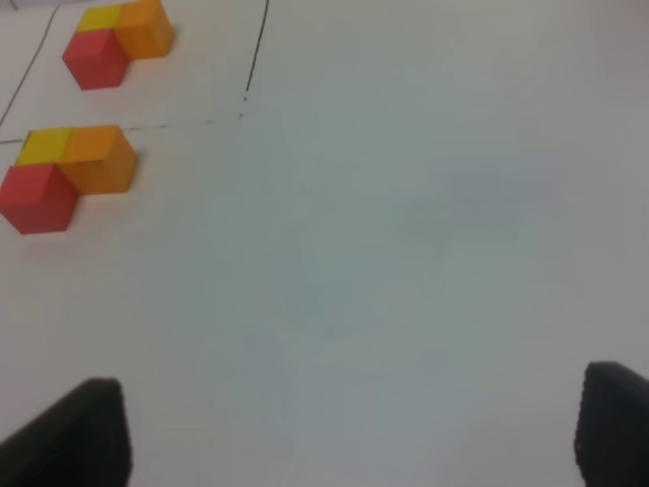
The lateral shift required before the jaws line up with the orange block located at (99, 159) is 17 centimetres to the left.
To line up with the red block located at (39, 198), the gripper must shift left.
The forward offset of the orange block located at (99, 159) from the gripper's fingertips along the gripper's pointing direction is 38 centimetres.
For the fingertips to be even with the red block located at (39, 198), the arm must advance 35 centimetres.
